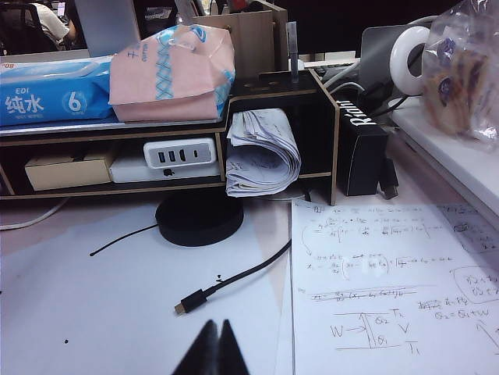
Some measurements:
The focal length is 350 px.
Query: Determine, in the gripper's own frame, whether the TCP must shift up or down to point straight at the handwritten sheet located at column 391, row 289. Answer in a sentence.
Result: For pointing at the handwritten sheet located at column 391, row 289, the required vertical shift in the gripper's frame is down.
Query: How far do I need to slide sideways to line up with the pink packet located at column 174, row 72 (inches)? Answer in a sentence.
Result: The side-to-side move that centers the gripper on the pink packet located at column 174, row 72 is 3.0 in to the left.
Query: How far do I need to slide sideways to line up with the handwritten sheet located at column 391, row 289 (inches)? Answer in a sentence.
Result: The side-to-side move that centers the gripper on the handwritten sheet located at column 391, row 289 is 4.8 in to the right.
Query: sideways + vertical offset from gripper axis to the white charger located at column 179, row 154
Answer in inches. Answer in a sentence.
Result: To center the white charger located at column 179, row 154 on the tool axis, the gripper moves 3.1 in to the left and 3.6 in down.
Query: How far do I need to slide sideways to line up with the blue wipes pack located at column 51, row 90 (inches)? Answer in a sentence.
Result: The side-to-side move that centers the gripper on the blue wipes pack located at column 51, row 90 is 8.1 in to the left.
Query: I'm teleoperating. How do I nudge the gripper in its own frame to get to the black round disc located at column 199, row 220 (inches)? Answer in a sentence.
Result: In the end effector's own frame, reaching the black round disc located at column 199, row 220 takes a move of 2.2 in to the left, 5.9 in down and 9.6 in forward.
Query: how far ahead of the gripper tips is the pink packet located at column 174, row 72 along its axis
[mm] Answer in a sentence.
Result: The approach-axis offset between the TCP and the pink packet located at column 174, row 72 is 299 mm.
